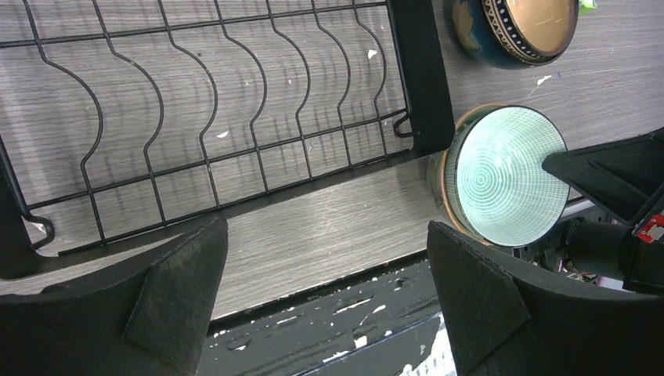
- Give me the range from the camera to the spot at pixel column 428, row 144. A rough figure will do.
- approximately 28 cm
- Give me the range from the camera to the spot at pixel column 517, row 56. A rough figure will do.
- approximately 28 cm
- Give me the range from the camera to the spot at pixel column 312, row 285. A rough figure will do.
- approximately 29 cm
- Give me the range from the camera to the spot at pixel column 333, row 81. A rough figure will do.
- approximately 29 cm
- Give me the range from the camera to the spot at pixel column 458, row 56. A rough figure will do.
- approximately 34 cm
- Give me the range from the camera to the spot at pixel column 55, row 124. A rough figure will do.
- approximately 21 cm
